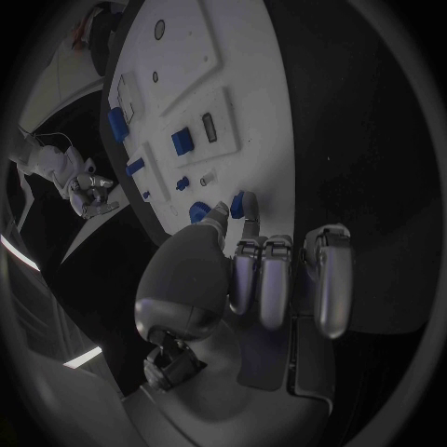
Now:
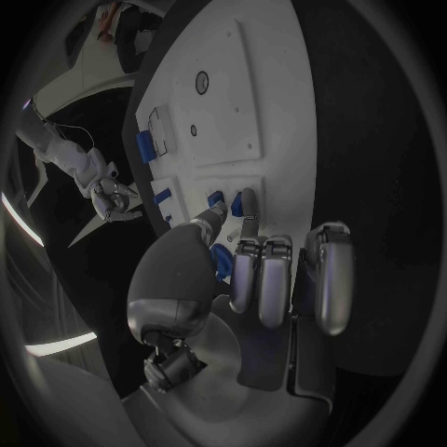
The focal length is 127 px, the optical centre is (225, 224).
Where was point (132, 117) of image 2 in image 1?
[105, 103]
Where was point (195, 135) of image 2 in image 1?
[156, 81]
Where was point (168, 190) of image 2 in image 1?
[141, 160]
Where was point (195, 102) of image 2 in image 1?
[155, 50]
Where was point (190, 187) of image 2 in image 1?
[160, 145]
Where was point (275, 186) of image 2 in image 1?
[240, 92]
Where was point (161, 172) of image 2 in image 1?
[135, 146]
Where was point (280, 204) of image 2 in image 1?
[250, 110]
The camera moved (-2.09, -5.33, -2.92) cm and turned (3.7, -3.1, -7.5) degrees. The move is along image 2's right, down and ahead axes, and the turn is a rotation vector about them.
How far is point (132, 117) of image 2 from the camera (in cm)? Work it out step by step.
Match in image 1: (105, 103)
Lens distortion: too large to triangulate
Depth by eye ≈ 29.2 cm
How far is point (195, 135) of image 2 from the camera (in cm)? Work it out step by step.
Match in image 1: (156, 81)
Lens distortion: too large to triangulate
Depth by eye ≈ 14.8 cm
